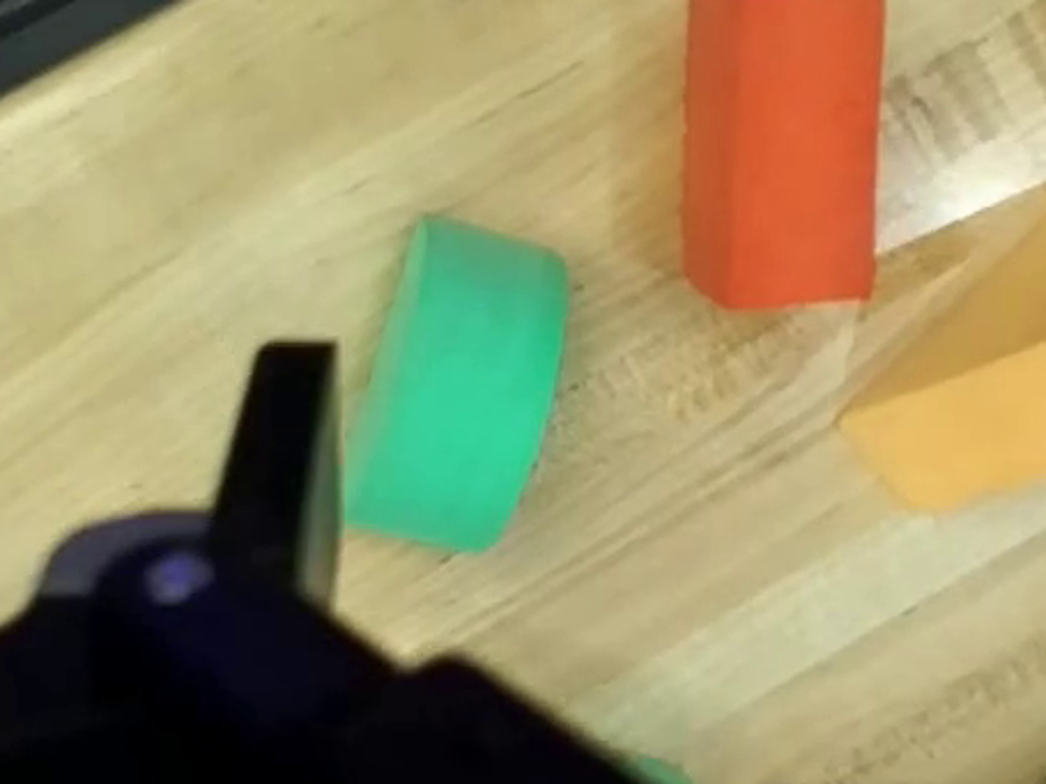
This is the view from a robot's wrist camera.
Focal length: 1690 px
If you trim the photo inward from its left edge, which gets cut off first, the orange wedge or the green half-round block seen at <465, 387>?
Answer:
The green half-round block
To reach the orange wedge starting at the green half-round block seen at <465, 387>, which would be the wrong way to move in the image, right or left?
Answer:
Left
In a top-to-bottom list of what's in the photo, would the red block seen at <785, 145> be placed ahead of the orange wedge?
Answer:
Yes
